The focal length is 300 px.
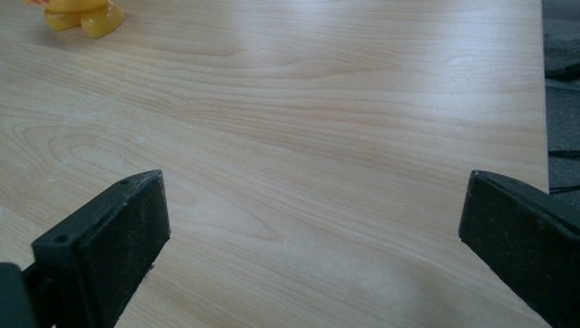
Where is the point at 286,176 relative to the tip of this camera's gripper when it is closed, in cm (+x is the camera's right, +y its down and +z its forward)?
(-1.0, 0.0, 3.9)

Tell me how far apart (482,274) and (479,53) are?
148mm

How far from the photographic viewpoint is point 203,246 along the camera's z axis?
134 millimetres

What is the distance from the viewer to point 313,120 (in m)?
0.174

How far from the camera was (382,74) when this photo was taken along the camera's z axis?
0.192 metres

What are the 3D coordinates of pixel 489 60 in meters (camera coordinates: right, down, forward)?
(0.126, -0.065, 0.186)

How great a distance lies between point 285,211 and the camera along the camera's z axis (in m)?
0.140

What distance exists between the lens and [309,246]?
12.7 centimetres

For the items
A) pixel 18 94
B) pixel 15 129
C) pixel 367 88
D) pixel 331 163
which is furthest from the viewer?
pixel 18 94

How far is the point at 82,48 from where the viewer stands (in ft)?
0.914

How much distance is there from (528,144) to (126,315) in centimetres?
19.7

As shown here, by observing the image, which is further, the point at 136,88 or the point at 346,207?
the point at 136,88

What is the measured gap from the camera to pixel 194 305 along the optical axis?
0.388 ft

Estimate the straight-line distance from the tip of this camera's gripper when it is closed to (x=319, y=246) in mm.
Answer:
32

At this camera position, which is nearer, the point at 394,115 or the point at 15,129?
the point at 394,115

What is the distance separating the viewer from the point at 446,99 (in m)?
0.170

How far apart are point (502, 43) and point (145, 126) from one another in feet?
0.792

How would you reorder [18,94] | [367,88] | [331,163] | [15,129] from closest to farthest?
[331,163]
[367,88]
[15,129]
[18,94]

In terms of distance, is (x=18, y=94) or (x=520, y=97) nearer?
(x=520, y=97)

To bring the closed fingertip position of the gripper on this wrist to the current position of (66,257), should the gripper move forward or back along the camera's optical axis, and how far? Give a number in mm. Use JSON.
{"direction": "back", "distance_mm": 58}

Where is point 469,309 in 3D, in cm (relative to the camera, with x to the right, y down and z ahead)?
(6.4, 5.2, 10.4)

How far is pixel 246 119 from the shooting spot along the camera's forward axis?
18.3 centimetres

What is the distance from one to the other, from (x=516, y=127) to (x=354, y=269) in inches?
4.45

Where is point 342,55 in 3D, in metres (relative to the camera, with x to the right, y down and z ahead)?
(0.038, -0.077, 0.212)

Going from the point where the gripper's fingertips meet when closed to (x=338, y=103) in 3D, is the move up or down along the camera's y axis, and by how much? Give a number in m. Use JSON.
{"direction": "up", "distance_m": 0.043}

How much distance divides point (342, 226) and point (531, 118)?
117 mm

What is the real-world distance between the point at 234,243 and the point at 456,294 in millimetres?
90
